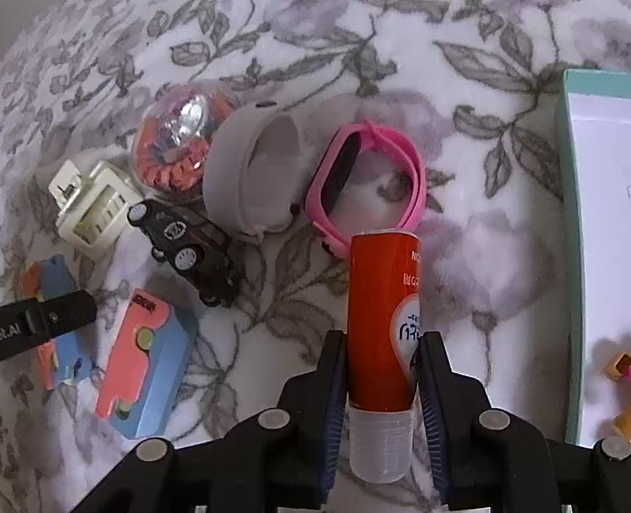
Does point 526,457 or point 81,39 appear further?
point 81,39

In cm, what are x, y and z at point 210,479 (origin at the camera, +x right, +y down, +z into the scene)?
(-2.2, 4.4, 7.1)

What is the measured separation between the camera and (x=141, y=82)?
0.923 feet

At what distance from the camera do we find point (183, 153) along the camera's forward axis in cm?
20.0

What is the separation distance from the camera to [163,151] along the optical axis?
0.202 m

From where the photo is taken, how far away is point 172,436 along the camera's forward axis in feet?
0.575

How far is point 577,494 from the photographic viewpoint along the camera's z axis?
0.191ft

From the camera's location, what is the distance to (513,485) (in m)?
0.056

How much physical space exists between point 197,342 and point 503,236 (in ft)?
0.481

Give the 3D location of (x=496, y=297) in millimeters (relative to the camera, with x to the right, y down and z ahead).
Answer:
(71, 17, 148)

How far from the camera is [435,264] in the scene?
0.161 m

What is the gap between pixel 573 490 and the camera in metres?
0.058

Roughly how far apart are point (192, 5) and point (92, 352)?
292 millimetres

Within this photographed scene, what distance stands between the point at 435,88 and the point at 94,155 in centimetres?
23.4

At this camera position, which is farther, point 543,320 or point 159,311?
point 159,311

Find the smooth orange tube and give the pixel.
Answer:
[383, 326]

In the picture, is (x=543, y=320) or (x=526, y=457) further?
(x=543, y=320)

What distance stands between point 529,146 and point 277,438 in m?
0.162
